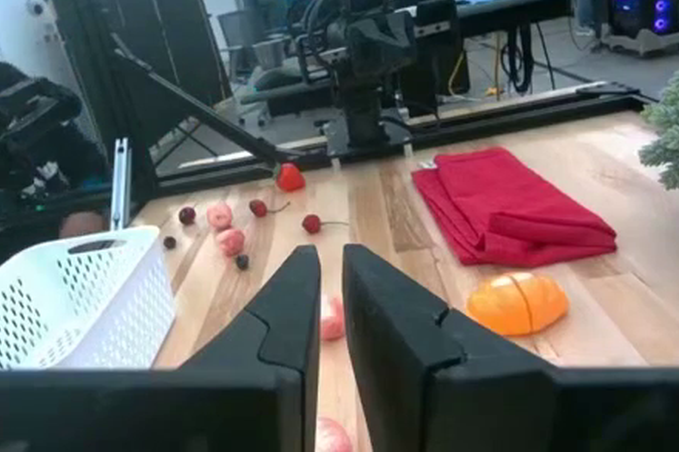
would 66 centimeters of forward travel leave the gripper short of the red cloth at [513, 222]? No
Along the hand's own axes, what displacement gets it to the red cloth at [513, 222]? Go 18.6 centimeters right, 13.1 centimeters down and 29.0 centimeters forward.
